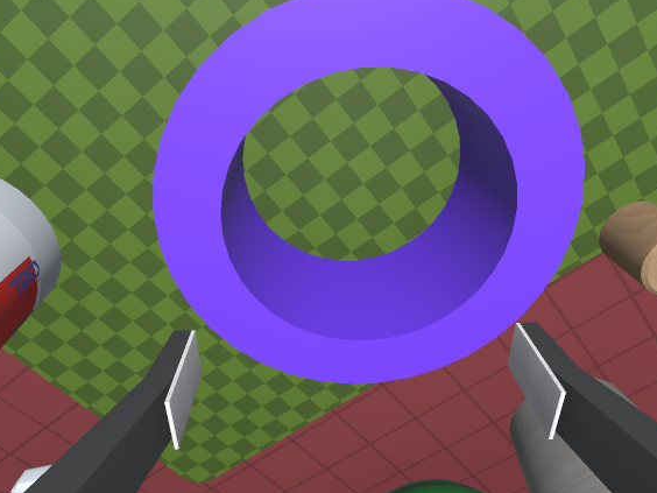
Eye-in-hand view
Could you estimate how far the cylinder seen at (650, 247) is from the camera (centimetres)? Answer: Roughly 15.4 cm.
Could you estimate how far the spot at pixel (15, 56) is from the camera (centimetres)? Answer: Roughly 14.0 cm.
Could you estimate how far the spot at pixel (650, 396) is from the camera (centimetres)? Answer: Roughly 22.5 cm.
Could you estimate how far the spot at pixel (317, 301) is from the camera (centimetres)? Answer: Roughly 15.0 cm.
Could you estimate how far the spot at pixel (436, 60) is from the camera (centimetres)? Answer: Roughly 10.2 cm.
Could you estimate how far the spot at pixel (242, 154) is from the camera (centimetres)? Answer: Roughly 15.6 cm.
